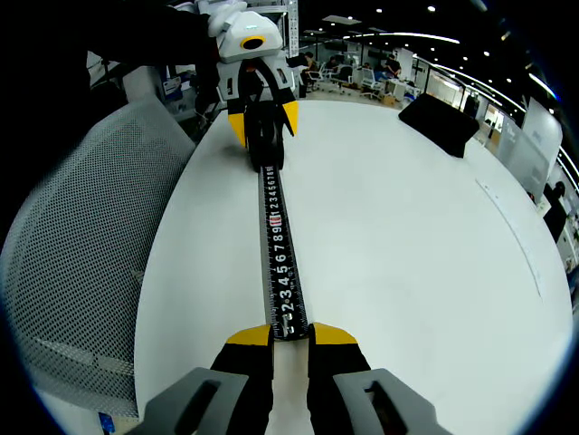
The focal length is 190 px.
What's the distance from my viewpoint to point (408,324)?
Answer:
12.2 centimetres
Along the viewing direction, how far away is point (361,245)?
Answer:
17.2 centimetres
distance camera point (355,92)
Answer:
339.3 centimetres
